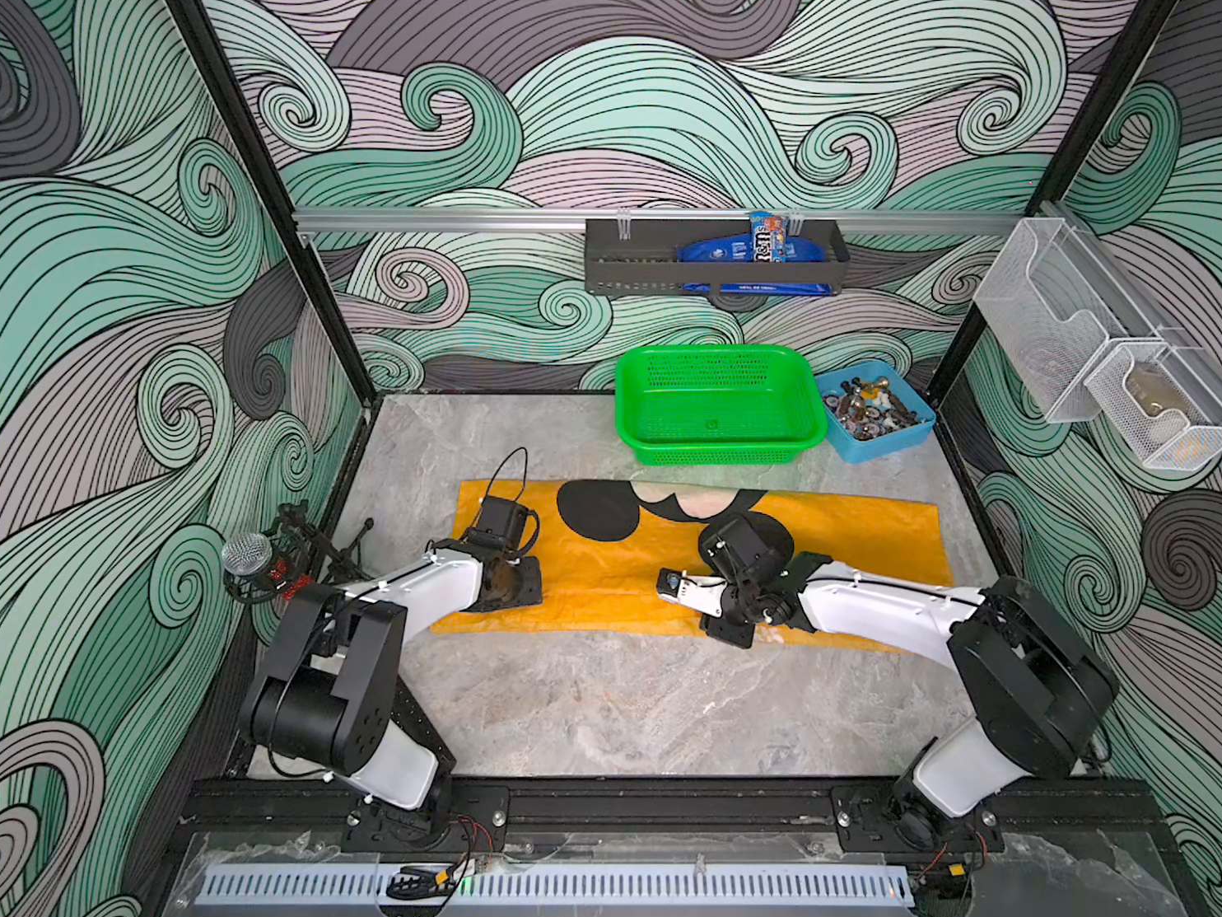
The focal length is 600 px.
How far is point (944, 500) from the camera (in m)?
1.07
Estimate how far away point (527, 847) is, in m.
0.73
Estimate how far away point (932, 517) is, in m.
1.02
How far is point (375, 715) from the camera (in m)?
0.47
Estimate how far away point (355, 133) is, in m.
0.89
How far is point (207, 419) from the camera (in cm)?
80.4
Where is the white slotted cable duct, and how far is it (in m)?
(882, 886), 0.709 m
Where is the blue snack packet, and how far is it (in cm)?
(769, 239), 91.5 cm
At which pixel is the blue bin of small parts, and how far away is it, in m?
(872, 410), 1.199 m
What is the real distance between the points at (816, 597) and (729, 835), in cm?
35.5
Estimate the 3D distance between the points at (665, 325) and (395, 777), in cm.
84.8
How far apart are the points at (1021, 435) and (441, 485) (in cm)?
101.7
